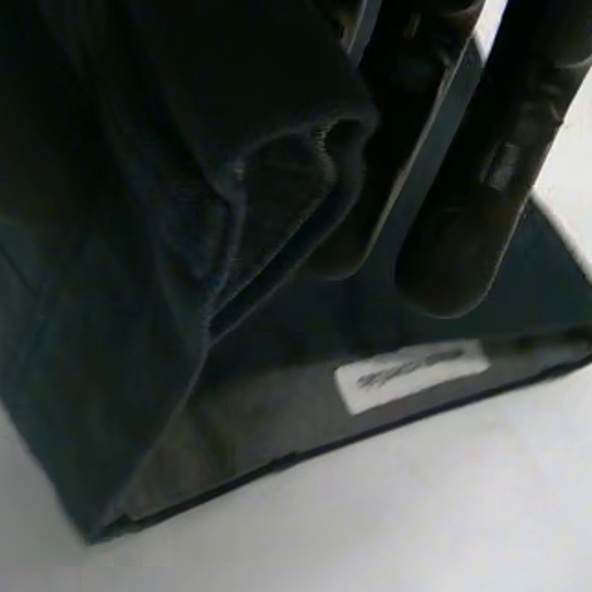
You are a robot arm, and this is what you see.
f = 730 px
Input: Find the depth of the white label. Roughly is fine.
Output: 27 cm
